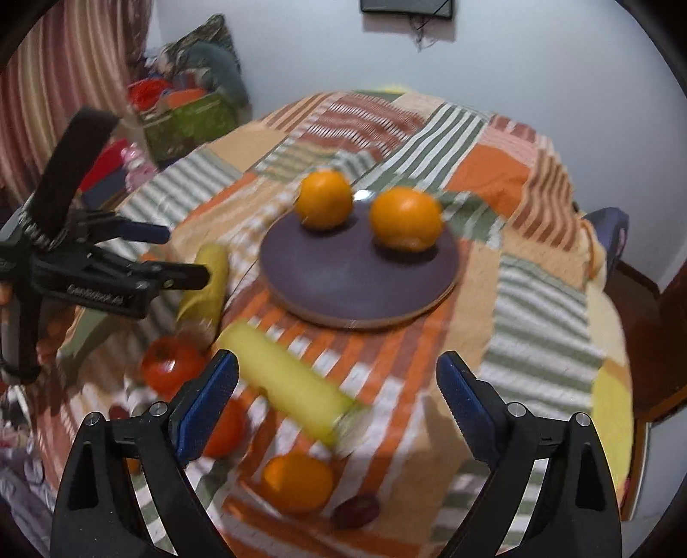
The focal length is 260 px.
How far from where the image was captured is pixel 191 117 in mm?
1063

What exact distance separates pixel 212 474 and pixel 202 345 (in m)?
0.10

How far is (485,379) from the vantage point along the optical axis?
0.17m

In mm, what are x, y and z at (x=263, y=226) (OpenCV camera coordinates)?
(-80, -64, 282)

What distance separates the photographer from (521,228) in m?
0.31

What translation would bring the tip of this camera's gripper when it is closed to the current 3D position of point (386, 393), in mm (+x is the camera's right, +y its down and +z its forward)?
(31, 32, 27)

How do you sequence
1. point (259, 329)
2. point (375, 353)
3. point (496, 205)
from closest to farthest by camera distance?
1. point (375, 353)
2. point (259, 329)
3. point (496, 205)

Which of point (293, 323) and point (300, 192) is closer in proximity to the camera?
point (293, 323)

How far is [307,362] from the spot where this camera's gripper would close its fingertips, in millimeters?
55

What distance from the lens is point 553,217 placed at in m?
0.29

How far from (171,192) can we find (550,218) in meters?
0.58

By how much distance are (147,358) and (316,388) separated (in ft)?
0.40

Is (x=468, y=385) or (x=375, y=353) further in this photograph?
(x=375, y=353)

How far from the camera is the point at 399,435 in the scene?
0.14 metres

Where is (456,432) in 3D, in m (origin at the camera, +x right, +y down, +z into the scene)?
(0.071, 0.087, 0.127)

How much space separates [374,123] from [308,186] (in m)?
0.26

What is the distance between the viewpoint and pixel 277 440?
0.14 metres

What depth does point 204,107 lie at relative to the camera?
43.52 inches

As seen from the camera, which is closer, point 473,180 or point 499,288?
point 499,288

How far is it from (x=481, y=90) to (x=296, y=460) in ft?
4.39

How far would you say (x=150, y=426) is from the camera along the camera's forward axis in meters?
0.06

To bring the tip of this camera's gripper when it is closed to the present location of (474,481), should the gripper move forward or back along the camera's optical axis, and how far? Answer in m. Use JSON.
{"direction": "back", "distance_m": 0.019}

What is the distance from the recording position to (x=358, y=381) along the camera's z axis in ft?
0.54

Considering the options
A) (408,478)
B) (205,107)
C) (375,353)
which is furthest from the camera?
(205,107)

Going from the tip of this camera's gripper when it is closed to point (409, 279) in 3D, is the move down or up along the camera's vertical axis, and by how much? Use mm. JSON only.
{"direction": "up", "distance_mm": 41}

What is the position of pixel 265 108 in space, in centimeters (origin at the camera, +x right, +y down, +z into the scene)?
(-41.2, -104.0, 127.9)

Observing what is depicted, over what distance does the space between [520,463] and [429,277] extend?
0.19 metres
